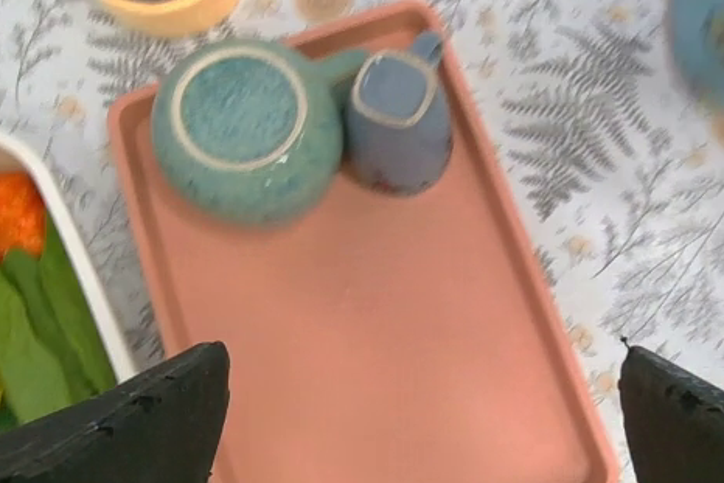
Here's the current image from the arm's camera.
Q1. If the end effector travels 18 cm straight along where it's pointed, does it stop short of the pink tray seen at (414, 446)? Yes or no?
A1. no

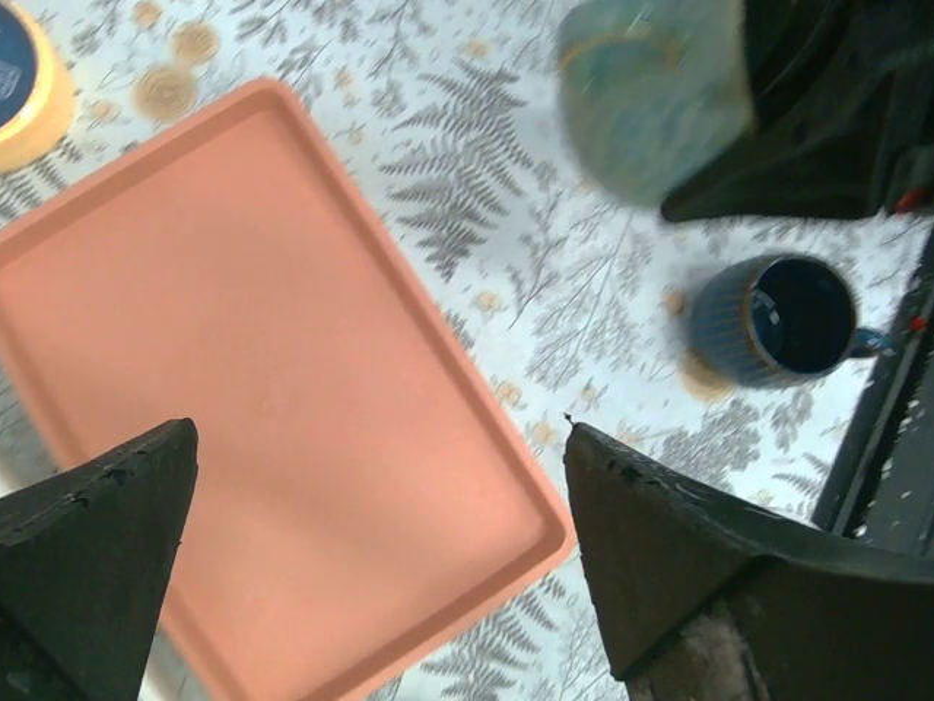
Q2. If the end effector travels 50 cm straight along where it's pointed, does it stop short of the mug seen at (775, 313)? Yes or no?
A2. no

